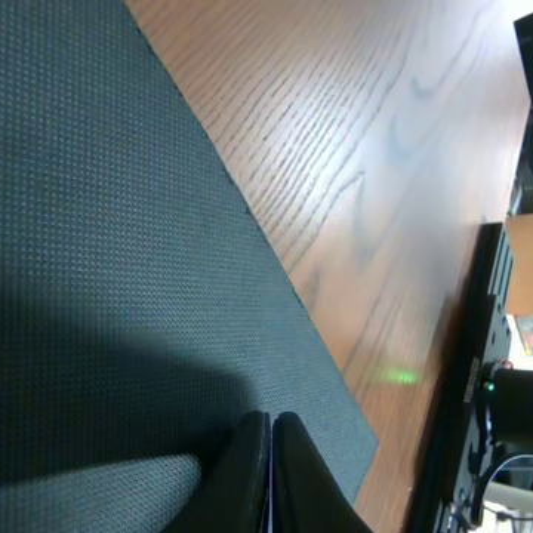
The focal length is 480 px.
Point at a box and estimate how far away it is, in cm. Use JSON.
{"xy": [532, 301], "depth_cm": 326.7}
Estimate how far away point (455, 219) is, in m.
0.459
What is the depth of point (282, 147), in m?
0.252
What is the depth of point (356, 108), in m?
0.315
